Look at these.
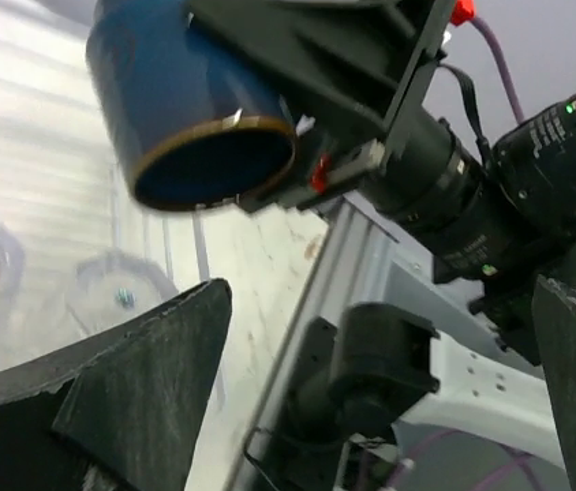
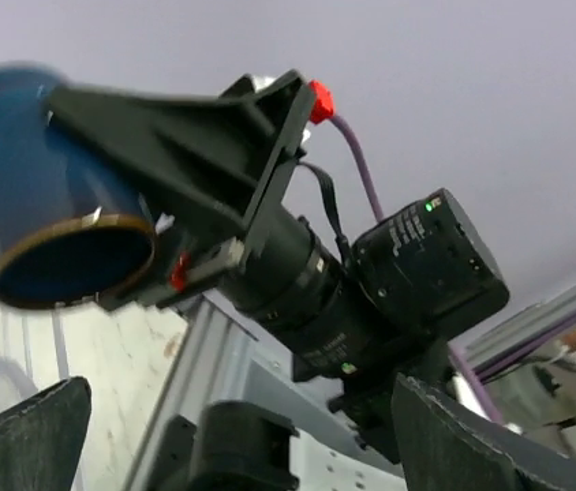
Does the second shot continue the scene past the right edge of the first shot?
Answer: yes
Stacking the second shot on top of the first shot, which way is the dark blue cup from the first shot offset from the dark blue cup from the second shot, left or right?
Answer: right
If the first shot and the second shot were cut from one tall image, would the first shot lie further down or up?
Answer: down
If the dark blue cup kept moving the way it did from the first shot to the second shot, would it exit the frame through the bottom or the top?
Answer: the bottom
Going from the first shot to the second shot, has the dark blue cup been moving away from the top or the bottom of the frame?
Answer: the top
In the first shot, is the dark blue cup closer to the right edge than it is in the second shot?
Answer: yes
